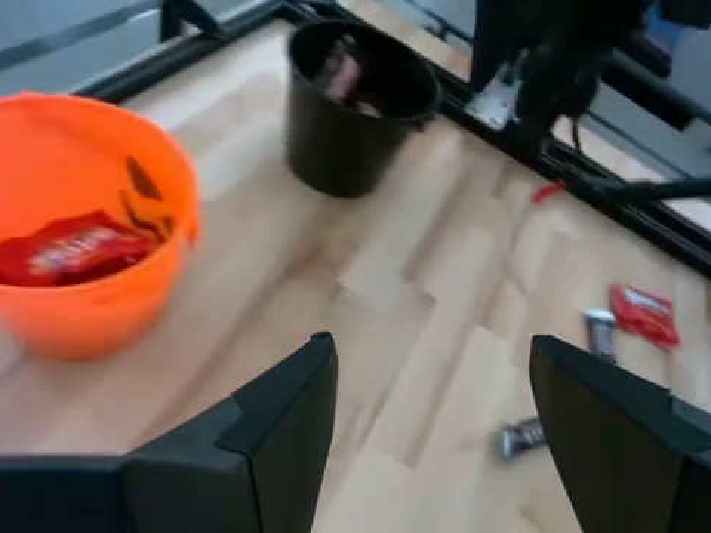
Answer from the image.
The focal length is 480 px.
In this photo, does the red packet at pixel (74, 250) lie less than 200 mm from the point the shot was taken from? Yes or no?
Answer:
no
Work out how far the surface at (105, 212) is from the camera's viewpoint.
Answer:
In this image, the depth of the surface at (105, 212) is roughly 372 mm.
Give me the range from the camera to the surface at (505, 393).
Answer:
In camera coordinates, the surface at (505, 393) has a depth of 416 mm.
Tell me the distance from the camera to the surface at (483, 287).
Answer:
In this image, the depth of the surface at (483, 287) is roughly 480 mm.
